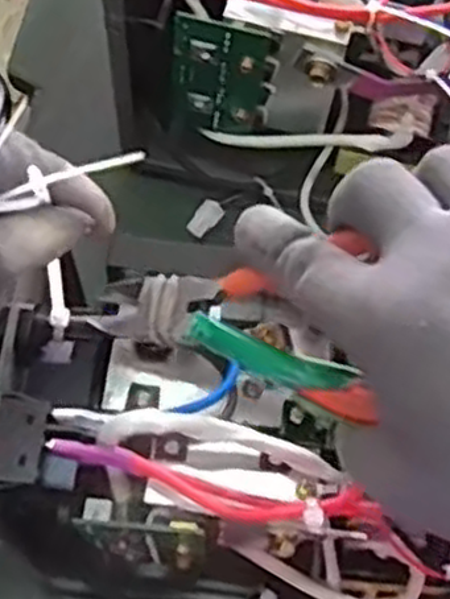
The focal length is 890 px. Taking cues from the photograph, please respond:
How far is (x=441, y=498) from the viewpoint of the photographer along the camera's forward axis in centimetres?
24.2

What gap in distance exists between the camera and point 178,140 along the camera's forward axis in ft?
1.639

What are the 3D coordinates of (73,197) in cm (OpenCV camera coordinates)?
(-4.5, -3.1, 26.1)

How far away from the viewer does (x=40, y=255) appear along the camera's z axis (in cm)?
25.9

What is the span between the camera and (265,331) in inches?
13.46

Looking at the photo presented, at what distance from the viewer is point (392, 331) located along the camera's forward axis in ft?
0.763

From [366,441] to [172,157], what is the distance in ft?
0.925

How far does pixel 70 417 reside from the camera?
0.311 metres

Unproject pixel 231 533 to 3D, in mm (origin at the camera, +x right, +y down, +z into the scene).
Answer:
(3, 97, 392)

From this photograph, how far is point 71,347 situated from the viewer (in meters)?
0.357

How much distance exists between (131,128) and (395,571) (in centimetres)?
26.5

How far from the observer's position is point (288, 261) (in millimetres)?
267

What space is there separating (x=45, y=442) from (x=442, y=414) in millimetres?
139

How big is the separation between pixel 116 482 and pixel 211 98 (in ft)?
0.696

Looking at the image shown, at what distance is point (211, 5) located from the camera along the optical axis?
414 mm

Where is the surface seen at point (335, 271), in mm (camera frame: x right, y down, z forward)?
(32, -9, 255)
